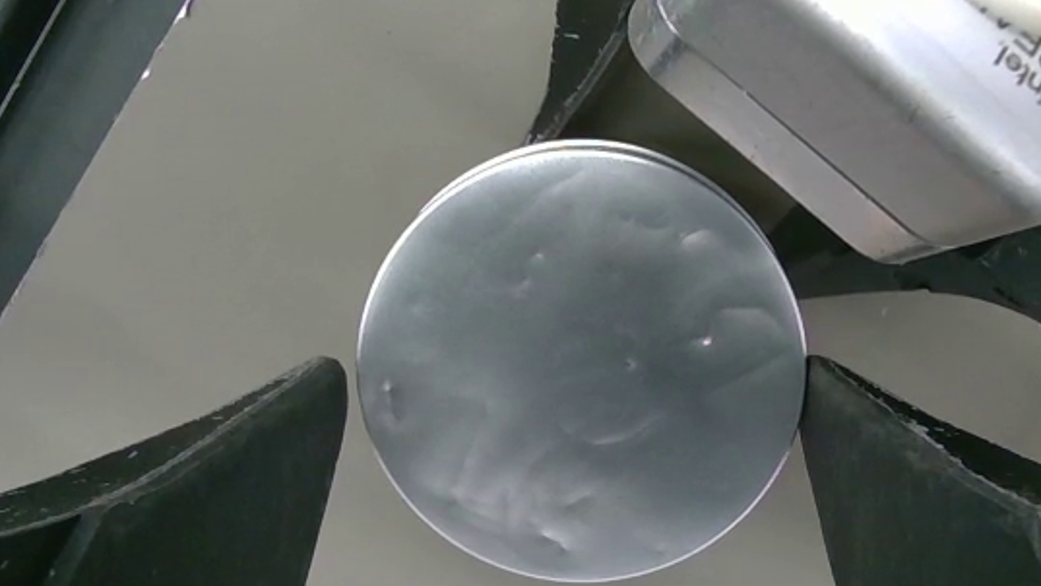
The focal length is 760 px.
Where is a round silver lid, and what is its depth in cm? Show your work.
Position in the image: (584, 352)
Opposite edges: (426, 207), (737, 519)
Apparent size = √((737 − 426)² + (519 − 207)²) = 441 px
Actual size ≈ 8.2 cm
Depth = focal length × actual size / apparent size = 760 × 8.2 / 441 = 14.1 cm
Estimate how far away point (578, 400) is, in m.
0.140
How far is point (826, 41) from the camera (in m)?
0.061
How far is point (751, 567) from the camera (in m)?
0.256
